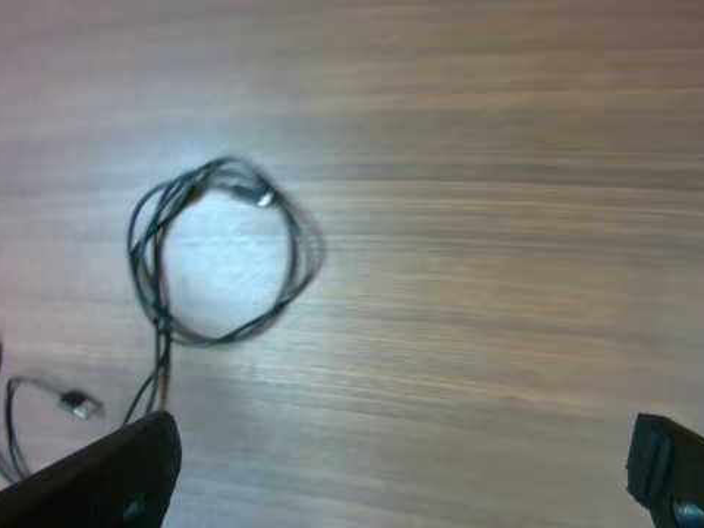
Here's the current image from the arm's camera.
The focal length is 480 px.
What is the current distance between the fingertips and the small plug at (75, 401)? 40.3 cm
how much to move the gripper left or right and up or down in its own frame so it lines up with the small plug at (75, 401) left 27.4 cm / down 18.9 cm
